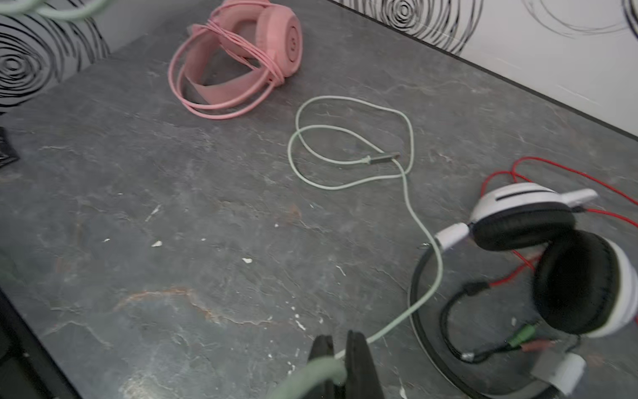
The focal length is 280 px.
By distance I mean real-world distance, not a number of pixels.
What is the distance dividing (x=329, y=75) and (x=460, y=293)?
0.395m

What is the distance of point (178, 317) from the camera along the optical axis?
333 mm

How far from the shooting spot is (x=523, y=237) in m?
0.294

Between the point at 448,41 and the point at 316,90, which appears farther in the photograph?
the point at 448,41

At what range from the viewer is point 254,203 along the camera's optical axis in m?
0.395

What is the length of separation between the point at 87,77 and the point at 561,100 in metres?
0.865

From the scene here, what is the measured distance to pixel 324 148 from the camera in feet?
1.430

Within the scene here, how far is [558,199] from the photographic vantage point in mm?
277

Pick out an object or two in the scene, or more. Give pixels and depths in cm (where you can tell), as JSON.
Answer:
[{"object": "pink headset", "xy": [279, 41], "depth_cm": 43.3}, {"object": "pale green cable", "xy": [406, 198]}, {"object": "white-and-black headset", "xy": [580, 282], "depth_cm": 25.7}]

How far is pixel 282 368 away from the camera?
306 mm

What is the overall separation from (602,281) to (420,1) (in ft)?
1.792

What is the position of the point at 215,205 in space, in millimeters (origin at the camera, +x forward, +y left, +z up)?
(396, 140, -7)

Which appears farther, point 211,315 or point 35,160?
point 35,160

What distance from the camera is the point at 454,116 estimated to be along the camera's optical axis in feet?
1.513

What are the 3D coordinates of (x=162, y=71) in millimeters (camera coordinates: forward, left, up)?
(522, 281, 219)

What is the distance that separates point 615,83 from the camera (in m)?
0.432

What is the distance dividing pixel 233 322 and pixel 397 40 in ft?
1.823

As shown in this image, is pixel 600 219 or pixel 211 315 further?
pixel 600 219
